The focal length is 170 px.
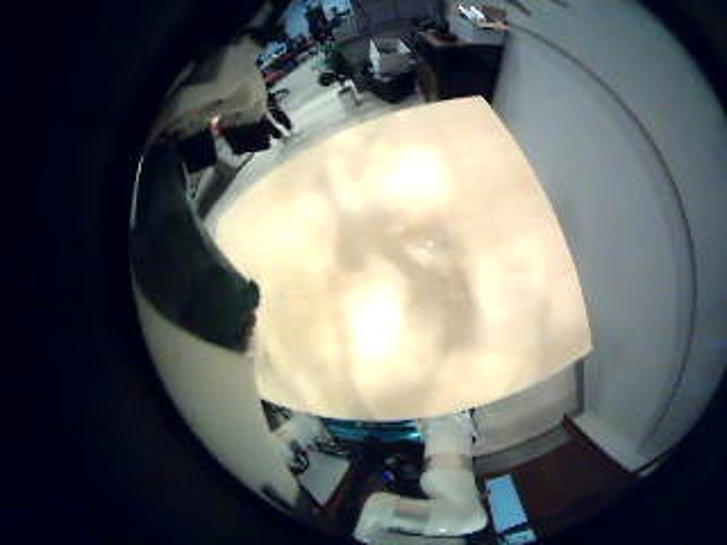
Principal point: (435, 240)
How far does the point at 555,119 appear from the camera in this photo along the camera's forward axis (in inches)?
25.03

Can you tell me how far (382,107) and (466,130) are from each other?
1589 mm

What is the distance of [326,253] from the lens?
0.338 m

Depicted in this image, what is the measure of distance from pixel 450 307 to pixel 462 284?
0.048m

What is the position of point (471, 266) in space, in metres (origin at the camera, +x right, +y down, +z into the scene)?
(0.068, 0.052, 0.320)

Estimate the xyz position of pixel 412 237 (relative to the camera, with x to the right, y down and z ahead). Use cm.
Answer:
(-4.7, -0.5, 33.7)

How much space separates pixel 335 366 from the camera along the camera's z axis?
0.927ft

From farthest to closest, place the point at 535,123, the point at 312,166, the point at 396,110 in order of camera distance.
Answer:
the point at 396,110 → the point at 535,123 → the point at 312,166

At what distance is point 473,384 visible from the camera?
0.268m

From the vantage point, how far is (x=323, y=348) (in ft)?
0.958

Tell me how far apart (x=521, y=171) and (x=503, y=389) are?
485 millimetres

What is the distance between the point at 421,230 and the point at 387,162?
0.193 m

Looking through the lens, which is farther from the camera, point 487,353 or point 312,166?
point 312,166

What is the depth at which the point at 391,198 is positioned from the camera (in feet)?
1.172

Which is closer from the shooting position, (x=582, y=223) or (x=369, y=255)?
(x=369, y=255)

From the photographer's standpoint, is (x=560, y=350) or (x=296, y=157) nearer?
(x=560, y=350)

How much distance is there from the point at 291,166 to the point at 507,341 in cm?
73.7

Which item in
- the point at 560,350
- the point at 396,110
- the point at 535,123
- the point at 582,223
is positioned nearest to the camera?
the point at 560,350

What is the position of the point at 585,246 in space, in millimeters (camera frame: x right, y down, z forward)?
(768, 34, 700)

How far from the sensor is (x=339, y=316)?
0.308 metres

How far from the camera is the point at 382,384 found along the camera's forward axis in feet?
0.897

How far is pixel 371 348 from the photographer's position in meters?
0.292

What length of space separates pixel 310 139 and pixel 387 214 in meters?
1.895
